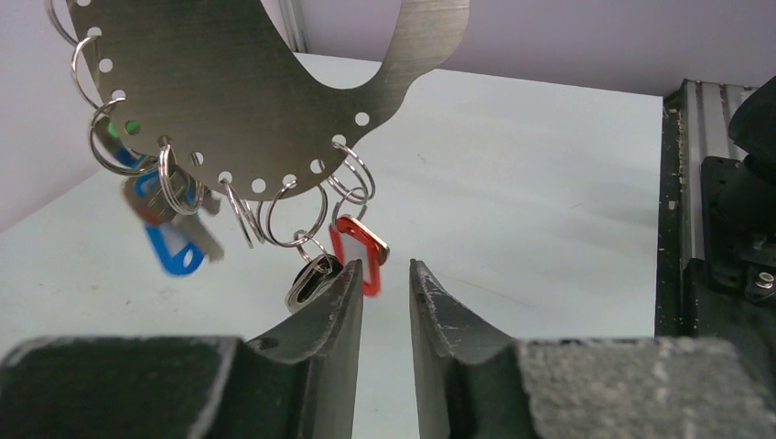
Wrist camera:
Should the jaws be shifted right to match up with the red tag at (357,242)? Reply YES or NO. NO.
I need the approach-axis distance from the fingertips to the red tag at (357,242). Approx. 0.4 inches.
